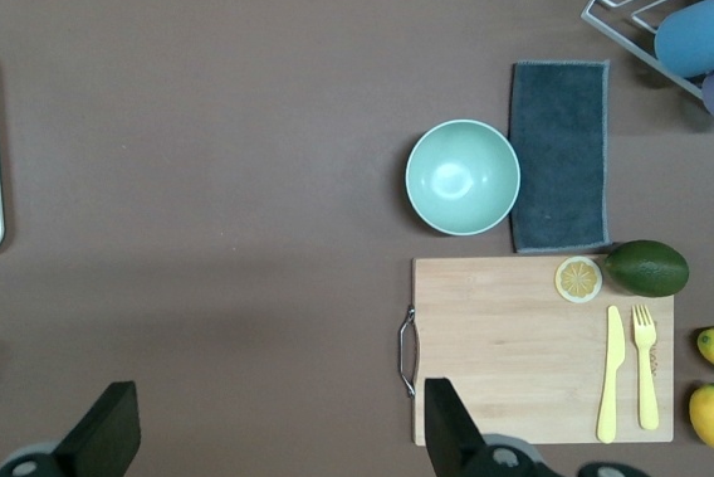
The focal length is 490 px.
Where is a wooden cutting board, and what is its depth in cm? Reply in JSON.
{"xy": [519, 351], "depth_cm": 60.7}
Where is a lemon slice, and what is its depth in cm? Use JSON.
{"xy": [578, 277], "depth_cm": 60.2}
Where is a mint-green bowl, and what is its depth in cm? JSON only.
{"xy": [464, 173], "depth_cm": 60.0}
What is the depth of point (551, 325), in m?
0.606
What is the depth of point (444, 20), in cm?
60.7
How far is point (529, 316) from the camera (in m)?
0.606
